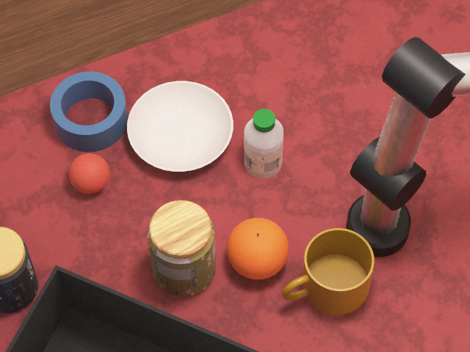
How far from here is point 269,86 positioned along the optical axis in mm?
1949

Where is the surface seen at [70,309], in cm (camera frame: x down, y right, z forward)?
(18.0, -22.1, 177.3)

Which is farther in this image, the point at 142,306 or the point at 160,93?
the point at 160,93

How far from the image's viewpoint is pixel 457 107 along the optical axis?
1.928 meters

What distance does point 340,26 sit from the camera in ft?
6.565

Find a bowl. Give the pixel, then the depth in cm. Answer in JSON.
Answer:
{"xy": [180, 126], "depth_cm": 191.1}

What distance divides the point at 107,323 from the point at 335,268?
0.318m

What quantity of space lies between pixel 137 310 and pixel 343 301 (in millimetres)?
272

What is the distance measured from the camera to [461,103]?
76.03 inches

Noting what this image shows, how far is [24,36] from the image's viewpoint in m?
2.834

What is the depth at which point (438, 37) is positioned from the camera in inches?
78.33

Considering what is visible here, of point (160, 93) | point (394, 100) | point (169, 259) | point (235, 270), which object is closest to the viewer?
point (394, 100)

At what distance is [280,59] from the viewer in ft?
6.471

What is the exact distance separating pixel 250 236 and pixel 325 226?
141mm

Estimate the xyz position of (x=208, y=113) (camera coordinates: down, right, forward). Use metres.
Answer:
(-0.091, -0.039, 1.916)

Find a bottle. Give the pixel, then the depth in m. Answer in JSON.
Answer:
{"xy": [264, 144], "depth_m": 1.797}

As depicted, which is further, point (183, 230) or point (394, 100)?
point (183, 230)

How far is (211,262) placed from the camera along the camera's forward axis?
1.740 meters

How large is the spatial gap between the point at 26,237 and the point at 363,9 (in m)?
0.621
